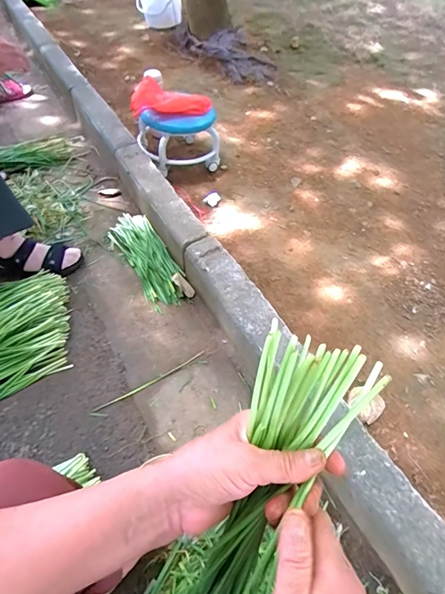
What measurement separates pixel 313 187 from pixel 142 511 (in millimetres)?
1270

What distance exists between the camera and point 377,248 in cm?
117.8

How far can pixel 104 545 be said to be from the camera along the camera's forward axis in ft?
0.847

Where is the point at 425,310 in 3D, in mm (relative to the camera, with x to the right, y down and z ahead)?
(541, 36, 1036)

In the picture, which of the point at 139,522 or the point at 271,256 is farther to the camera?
the point at 271,256

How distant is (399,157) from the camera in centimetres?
151.5

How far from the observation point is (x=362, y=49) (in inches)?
81.89

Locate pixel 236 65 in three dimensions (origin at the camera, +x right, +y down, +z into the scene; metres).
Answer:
(0.067, -1.095, 1.835)

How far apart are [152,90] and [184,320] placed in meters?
0.741

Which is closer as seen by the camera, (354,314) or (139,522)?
(139,522)

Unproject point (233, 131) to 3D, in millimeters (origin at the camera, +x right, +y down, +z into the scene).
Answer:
(46, -664, 1557)

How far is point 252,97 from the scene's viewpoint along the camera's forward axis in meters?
1.737

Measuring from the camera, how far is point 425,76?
6.318 feet

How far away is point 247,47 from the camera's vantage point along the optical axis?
1905 millimetres

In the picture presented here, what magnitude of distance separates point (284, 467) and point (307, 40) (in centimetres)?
238.7

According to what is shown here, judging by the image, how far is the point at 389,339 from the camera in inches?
38.24

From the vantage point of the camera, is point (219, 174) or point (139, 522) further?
point (219, 174)

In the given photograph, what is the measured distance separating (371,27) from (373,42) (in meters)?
0.170

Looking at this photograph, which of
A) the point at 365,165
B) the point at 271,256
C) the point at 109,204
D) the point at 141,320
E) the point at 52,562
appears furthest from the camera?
the point at 365,165

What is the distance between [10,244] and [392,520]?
103.0cm

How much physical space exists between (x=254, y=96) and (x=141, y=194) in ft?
3.131

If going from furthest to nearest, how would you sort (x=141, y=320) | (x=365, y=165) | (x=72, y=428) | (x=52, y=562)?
(x=365, y=165), (x=141, y=320), (x=72, y=428), (x=52, y=562)

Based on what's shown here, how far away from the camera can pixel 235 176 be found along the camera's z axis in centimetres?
137.3
